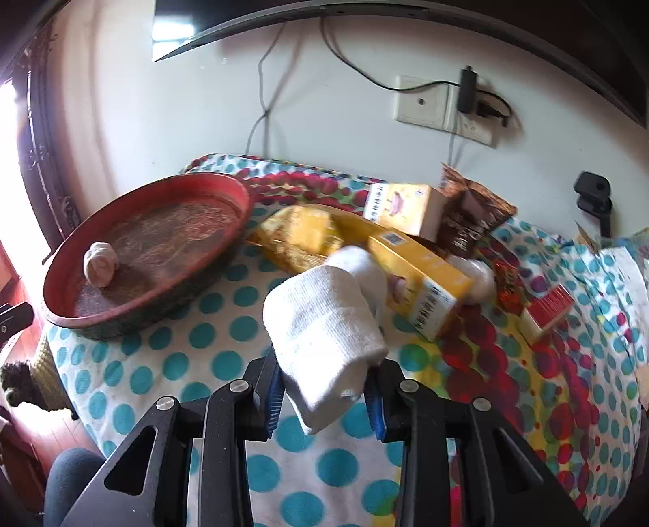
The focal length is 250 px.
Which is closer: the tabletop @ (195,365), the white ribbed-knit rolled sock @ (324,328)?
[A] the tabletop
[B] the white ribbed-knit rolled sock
B

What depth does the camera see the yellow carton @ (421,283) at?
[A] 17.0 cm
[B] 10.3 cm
A

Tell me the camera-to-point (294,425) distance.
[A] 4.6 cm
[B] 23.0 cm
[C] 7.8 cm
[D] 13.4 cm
D

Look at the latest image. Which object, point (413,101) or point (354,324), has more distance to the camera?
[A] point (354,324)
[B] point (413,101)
B

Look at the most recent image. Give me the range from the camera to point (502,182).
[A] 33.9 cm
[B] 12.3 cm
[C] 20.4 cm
A

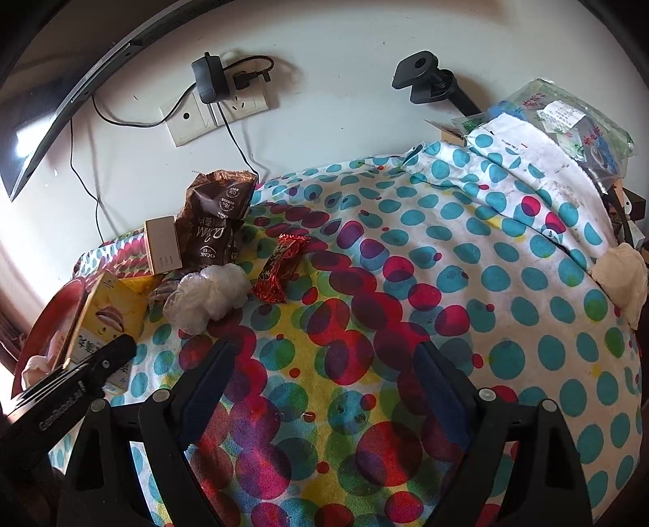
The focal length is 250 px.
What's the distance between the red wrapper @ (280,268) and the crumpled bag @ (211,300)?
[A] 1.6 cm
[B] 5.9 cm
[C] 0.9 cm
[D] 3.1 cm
B

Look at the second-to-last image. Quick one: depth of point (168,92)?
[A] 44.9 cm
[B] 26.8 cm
A

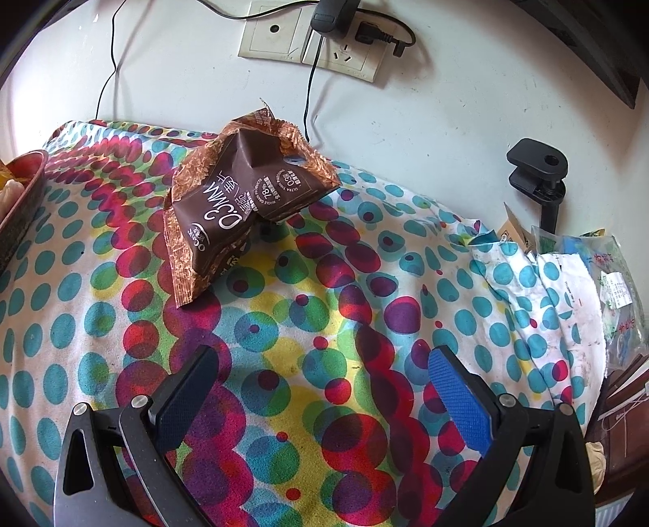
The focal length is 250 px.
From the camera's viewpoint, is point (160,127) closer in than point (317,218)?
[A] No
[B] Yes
A

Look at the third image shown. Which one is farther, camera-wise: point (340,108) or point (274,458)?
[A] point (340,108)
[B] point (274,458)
A

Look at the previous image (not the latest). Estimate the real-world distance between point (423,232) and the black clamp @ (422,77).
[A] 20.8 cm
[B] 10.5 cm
A

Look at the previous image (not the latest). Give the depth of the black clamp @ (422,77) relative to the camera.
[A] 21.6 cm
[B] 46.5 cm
A

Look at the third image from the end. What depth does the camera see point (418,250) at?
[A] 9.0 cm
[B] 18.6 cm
B

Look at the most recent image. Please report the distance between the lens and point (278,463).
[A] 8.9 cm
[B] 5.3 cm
A

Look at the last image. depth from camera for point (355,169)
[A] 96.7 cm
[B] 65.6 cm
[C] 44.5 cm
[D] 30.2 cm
D

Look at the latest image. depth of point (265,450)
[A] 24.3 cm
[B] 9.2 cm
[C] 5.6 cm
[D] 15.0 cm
B

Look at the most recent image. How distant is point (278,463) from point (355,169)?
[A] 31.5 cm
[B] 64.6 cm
A

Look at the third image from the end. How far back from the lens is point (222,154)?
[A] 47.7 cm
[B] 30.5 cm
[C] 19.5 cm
A

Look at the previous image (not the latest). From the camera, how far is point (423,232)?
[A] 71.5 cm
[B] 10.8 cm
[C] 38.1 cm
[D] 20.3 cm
D

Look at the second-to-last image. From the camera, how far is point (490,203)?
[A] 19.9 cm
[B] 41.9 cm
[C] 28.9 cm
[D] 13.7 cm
A

